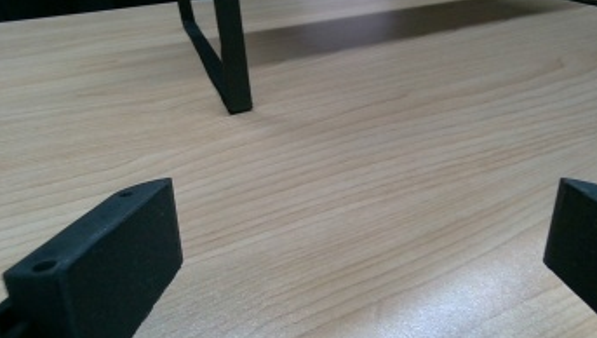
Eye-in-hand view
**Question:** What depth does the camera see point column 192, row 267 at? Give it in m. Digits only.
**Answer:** 0.182

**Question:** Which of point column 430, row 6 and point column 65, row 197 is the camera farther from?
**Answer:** point column 430, row 6

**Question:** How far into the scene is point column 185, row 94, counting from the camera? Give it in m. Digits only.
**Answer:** 0.329

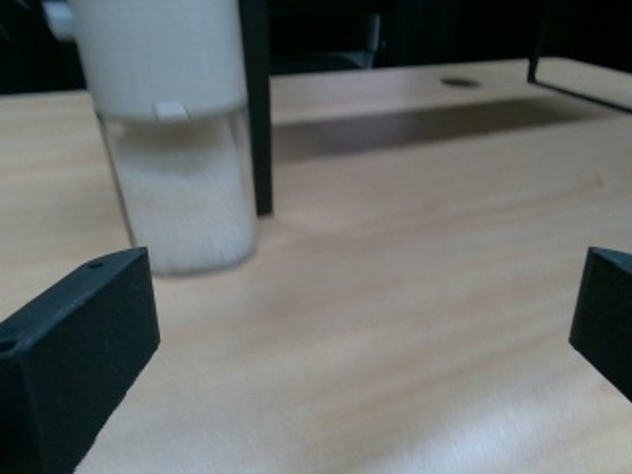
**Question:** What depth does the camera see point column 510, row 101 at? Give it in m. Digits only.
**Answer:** 0.569

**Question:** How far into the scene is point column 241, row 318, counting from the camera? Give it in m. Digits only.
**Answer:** 0.221

